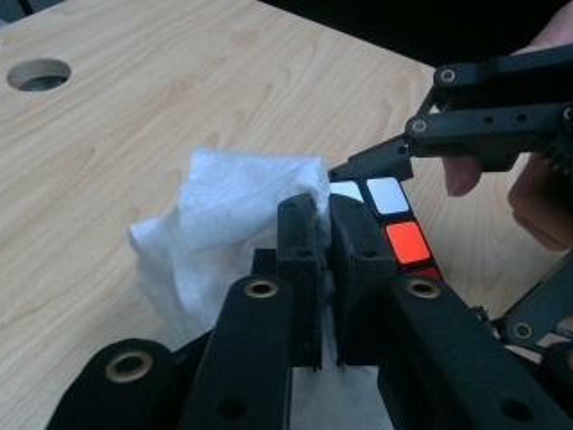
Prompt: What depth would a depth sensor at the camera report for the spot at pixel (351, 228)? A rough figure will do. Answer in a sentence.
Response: Looking through the camera, the spot at pixel (351, 228) is about 88mm away.

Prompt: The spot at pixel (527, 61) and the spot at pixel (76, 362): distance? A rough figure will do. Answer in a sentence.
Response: Measured point to point, the spot at pixel (527, 61) and the spot at pixel (76, 362) are 235mm apart.

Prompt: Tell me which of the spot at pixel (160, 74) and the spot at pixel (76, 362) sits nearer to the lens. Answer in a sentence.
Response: In the comparison between the spot at pixel (160, 74) and the spot at pixel (76, 362), the closer to the camera is the spot at pixel (76, 362).

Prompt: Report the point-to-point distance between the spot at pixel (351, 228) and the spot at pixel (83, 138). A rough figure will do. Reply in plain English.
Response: Straight-line distance, the spot at pixel (351, 228) to the spot at pixel (83, 138): 267mm.

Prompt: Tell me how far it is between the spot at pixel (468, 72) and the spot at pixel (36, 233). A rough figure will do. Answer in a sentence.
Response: The direct distance between the spot at pixel (468, 72) and the spot at pixel (36, 233) works out to 247mm.

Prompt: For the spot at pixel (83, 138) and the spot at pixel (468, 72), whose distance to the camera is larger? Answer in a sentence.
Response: From the camera's viewpoint, the farther of the spot at pixel (83, 138) and the spot at pixel (468, 72) is the spot at pixel (83, 138).

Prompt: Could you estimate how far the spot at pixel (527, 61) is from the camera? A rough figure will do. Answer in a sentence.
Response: The camera's distance to the spot at pixel (527, 61) comes out to 133mm.

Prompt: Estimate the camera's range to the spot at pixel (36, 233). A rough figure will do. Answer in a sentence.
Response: The estimated depth of the spot at pixel (36, 233) from the camera is 235mm.

